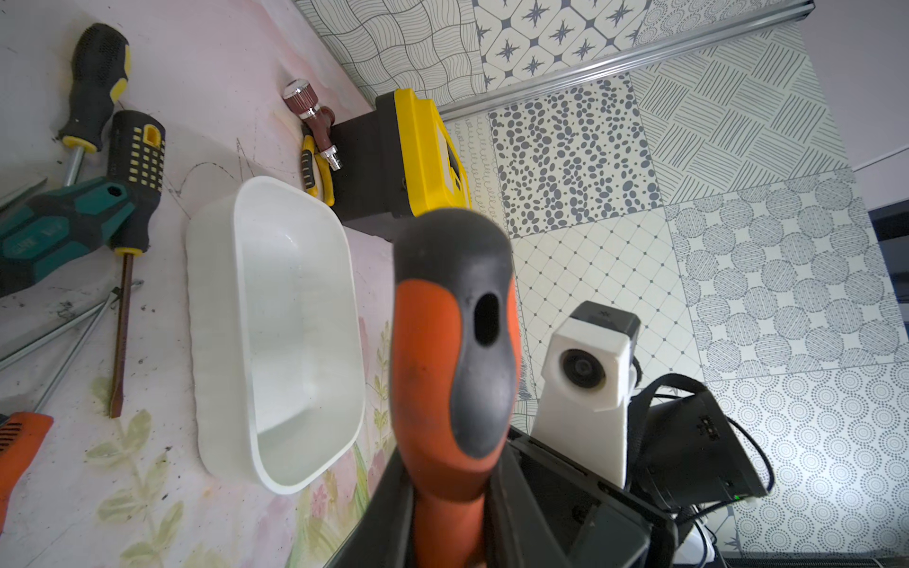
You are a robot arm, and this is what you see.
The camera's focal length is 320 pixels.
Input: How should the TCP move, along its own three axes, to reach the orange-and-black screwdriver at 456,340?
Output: Move 0.1 cm to the right, 5.2 cm up and 1.5 cm back.
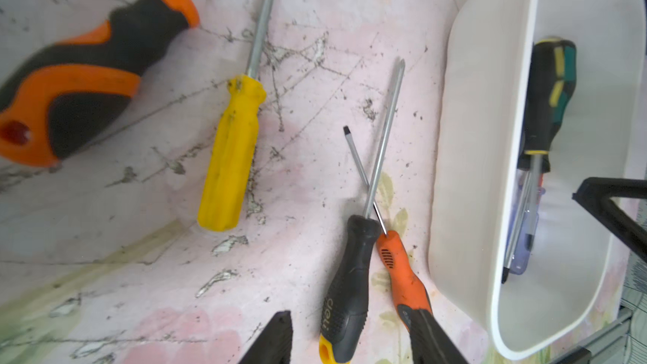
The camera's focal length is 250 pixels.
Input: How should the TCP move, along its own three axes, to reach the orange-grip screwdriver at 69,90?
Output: Move 9.2 cm to the left, 7.6 cm up and 2.3 cm forward.
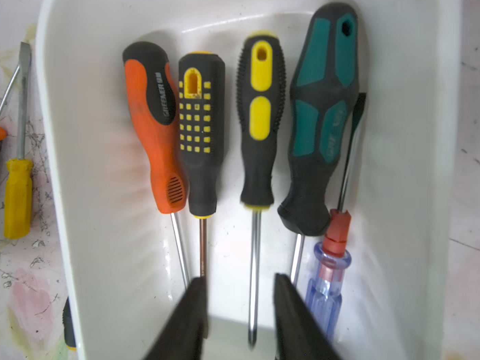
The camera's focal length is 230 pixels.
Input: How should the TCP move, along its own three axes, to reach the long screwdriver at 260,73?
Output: Move 1.0 cm to the right, 7.1 cm up and 5.9 cm forward.
